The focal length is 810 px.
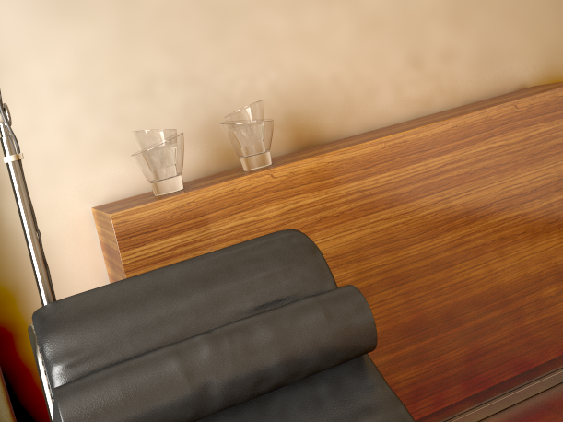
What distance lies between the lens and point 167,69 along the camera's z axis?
2.58m

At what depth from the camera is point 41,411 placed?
252 centimetres

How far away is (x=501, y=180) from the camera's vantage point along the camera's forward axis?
2.49 meters

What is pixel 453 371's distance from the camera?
2463 millimetres

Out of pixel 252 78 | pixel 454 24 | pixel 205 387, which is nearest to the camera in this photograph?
pixel 205 387

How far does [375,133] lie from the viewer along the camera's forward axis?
262 centimetres

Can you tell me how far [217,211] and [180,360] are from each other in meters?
0.82

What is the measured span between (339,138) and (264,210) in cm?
64

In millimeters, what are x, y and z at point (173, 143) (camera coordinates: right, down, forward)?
(-295, -187, 2254)

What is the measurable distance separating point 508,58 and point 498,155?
2.23 ft

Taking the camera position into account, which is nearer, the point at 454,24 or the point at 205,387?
the point at 205,387

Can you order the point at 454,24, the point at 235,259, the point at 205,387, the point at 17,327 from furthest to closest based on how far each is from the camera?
the point at 454,24 → the point at 17,327 → the point at 235,259 → the point at 205,387

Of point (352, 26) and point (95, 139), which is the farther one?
point (352, 26)

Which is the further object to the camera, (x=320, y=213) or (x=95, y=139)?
(x=95, y=139)

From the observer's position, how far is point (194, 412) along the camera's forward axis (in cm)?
143

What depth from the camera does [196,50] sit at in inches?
103

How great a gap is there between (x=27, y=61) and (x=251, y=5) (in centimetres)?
73

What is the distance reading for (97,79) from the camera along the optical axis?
251cm

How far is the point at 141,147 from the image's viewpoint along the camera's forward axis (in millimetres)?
2275

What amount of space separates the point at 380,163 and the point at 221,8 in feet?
2.51

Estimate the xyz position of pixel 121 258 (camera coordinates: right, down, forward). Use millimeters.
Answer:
(-404, 116, 2129)

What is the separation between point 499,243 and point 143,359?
1402 millimetres

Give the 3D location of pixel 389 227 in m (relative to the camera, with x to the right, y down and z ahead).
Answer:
(0.31, 0.05, 2.37)
